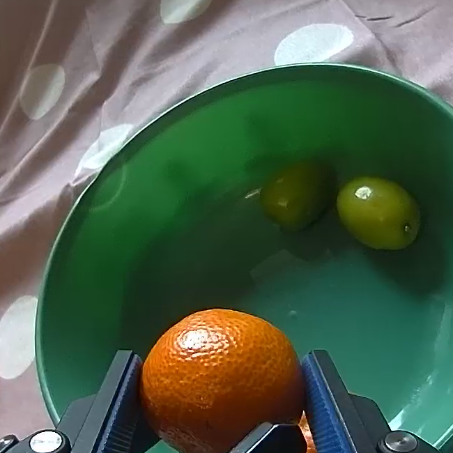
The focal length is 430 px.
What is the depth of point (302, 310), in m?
0.22
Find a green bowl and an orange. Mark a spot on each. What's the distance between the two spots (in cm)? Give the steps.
Green bowl: at (423, 327), depth ≈ 18.3 cm
Orange: at (221, 374), depth ≈ 10.1 cm
Difference in the image plane ≈ 9.4 cm
Depth difference = 18.3 − 10.1 = 8.2 cm
Distance = √(difference in the image plane² + depth difference²) = √(9.4² + 8.2²) = 12.5 cm
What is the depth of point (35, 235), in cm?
32.9
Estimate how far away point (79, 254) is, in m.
0.22
